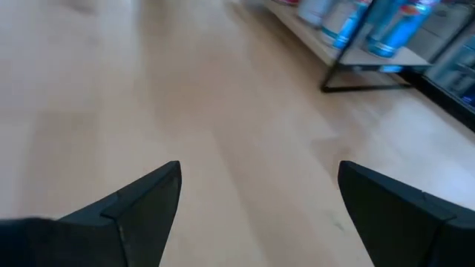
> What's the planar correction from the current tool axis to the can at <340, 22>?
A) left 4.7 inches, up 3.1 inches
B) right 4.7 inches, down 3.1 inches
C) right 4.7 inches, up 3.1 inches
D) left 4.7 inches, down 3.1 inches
C
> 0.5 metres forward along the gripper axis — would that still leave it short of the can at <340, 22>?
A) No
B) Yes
A
